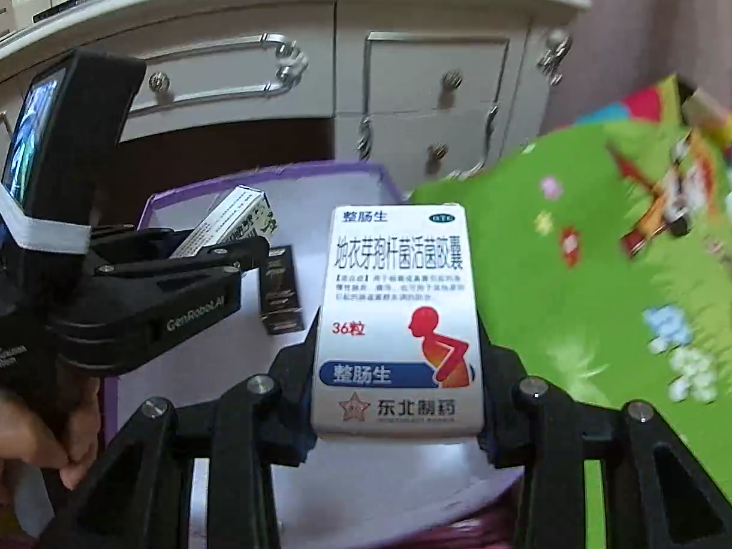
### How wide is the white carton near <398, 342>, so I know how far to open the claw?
0.041 m

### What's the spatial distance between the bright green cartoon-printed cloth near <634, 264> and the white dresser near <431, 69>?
0.329 m

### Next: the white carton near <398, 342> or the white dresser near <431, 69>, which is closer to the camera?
The white carton

